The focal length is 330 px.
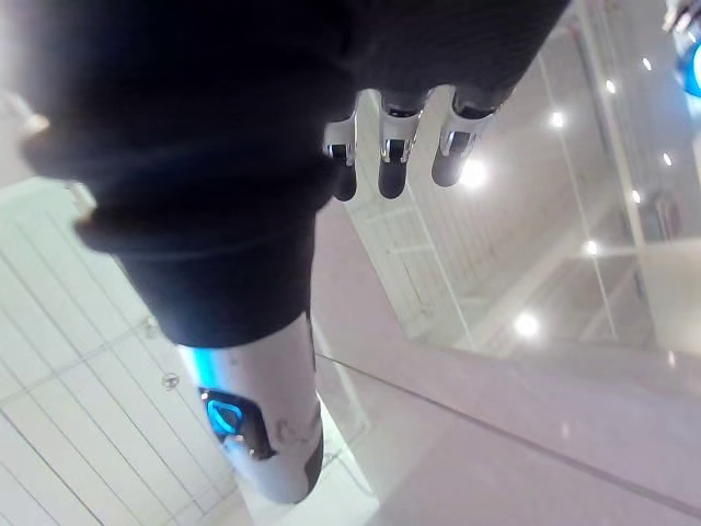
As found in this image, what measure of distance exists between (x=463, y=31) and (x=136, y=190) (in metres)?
0.075

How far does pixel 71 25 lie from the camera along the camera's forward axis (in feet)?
0.139

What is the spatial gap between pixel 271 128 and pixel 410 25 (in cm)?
4.5

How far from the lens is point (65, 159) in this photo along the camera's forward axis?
51mm

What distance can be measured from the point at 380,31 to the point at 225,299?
0.067 meters

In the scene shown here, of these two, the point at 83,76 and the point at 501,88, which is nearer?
the point at 83,76

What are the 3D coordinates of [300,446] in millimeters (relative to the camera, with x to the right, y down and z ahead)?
(-10, 44, 84)

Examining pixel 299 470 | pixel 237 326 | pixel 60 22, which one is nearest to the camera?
pixel 60 22

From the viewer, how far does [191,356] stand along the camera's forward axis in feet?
0.229

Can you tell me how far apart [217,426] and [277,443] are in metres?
0.015

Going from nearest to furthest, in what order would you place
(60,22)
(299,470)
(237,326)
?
(60,22) < (237,326) < (299,470)

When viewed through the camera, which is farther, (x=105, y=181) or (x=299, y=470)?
(x=299, y=470)

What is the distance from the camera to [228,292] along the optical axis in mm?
61

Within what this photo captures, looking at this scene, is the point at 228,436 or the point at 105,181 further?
the point at 228,436

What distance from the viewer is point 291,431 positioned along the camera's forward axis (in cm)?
8.2

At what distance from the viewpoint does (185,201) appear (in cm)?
5.2

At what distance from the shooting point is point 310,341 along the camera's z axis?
9.3 cm

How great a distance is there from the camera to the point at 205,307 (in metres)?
0.062

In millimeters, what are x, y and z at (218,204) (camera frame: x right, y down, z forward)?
(-20, -11, 54)

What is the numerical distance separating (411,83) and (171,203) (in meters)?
0.071

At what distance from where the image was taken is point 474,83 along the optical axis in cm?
8.8

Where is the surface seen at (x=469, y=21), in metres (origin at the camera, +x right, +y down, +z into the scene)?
(0.027, -0.054, 0.070)

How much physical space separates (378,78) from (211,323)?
7.2 centimetres
